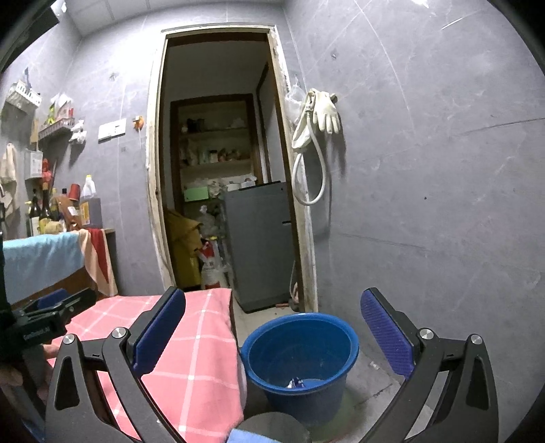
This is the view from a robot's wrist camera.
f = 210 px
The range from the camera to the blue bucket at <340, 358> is 47.3 cm.
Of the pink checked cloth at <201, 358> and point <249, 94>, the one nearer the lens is the pink checked cloth at <201, 358>.
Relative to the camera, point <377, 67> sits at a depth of 48.5 cm.
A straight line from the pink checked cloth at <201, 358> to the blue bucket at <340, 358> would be 38.2 cm long.
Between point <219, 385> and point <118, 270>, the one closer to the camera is point <219, 385>.
